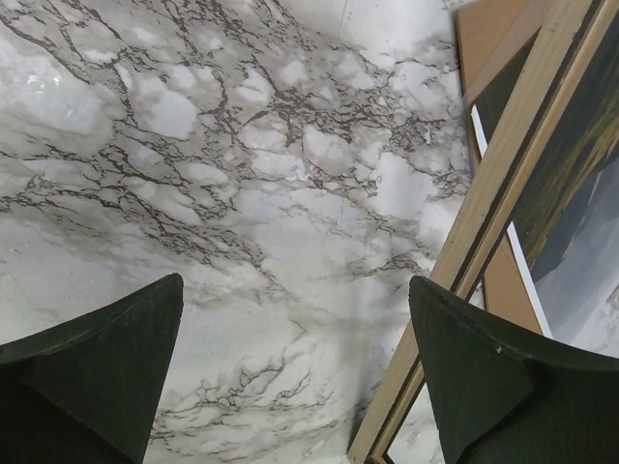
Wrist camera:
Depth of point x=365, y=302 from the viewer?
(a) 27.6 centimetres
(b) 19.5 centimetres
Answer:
a
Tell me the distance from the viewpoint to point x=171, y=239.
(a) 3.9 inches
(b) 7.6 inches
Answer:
b
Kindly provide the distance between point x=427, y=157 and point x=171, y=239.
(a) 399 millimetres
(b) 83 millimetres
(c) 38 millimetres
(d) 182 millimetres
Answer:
d
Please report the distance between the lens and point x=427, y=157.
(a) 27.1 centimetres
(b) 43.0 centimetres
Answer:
a
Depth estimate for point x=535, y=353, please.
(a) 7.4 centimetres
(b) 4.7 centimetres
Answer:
a
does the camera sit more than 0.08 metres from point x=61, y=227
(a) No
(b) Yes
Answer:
b
